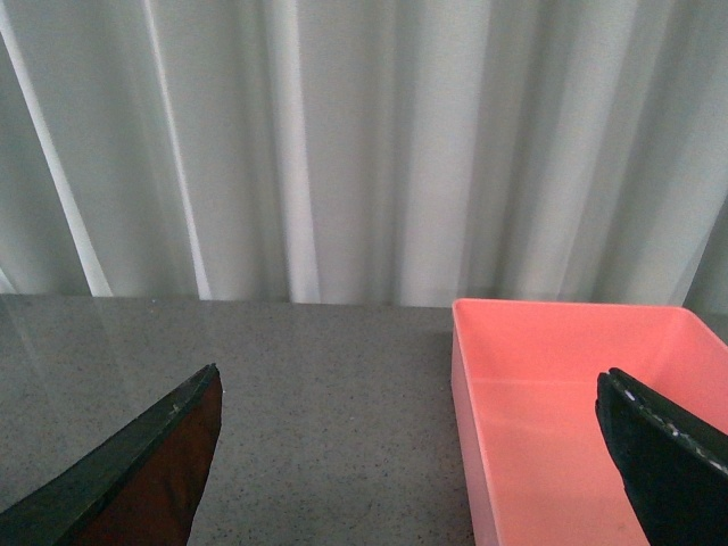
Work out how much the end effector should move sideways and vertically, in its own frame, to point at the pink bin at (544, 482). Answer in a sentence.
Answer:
Go 15.7cm right and 30.1cm down.
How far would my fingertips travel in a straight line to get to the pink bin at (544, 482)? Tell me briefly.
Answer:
Looks like 38.9cm.
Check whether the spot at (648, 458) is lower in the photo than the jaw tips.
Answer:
Yes.
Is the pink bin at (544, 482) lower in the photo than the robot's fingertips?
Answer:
Yes.
